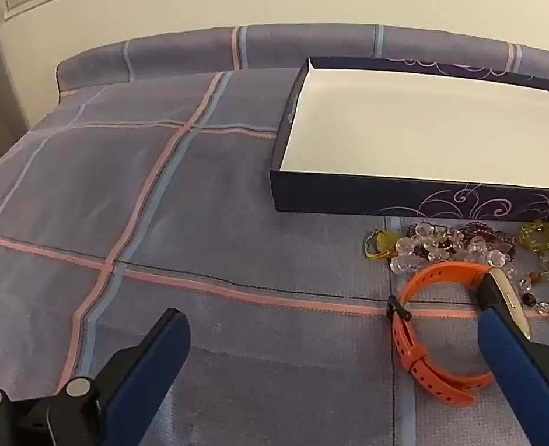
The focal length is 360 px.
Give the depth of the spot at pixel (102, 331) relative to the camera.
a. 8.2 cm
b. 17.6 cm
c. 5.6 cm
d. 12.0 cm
b. 17.6 cm

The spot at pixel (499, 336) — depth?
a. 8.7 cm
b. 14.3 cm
a. 8.7 cm

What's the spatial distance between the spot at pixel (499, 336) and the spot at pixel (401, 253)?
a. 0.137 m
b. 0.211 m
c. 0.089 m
c. 0.089 m

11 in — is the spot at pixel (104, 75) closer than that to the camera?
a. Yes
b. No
b. No

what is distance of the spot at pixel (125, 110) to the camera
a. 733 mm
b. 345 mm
b. 345 mm

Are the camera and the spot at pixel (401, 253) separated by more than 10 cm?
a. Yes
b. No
a. Yes

